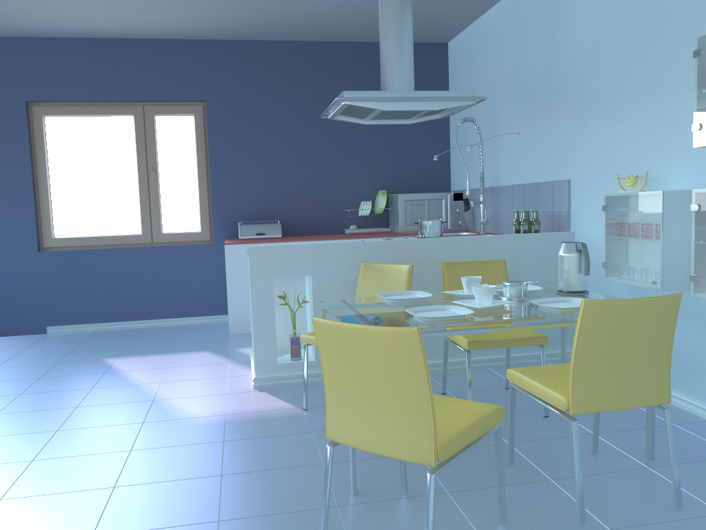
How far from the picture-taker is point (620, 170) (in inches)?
128

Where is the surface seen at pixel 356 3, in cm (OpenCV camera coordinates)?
(3, -194, 454)

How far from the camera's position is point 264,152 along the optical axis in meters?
5.51

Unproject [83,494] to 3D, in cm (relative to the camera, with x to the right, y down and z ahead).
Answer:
(-97, 83, 221)

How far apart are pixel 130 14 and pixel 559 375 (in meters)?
4.11

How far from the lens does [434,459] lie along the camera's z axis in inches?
61.4

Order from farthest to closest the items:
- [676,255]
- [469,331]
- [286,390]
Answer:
[286,390] > [676,255] > [469,331]

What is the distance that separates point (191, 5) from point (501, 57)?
2.33m

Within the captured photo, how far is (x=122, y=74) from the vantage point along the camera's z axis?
206 inches

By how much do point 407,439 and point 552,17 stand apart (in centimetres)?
324

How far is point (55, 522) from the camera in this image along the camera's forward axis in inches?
79.3

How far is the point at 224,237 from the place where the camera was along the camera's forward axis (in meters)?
5.51

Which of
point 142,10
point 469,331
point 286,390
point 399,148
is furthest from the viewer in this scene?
point 399,148

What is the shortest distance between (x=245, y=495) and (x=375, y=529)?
1.69 feet

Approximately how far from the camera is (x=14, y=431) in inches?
114

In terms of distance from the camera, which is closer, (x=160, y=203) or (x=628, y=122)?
(x=628, y=122)

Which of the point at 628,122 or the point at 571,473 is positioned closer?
the point at 571,473

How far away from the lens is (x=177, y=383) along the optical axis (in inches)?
142

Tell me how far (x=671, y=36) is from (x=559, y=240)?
129 cm

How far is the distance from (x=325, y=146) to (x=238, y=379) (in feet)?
8.75

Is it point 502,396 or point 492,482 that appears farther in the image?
point 502,396

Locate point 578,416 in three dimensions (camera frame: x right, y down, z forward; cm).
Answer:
(104, 70, 282)

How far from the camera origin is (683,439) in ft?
8.23
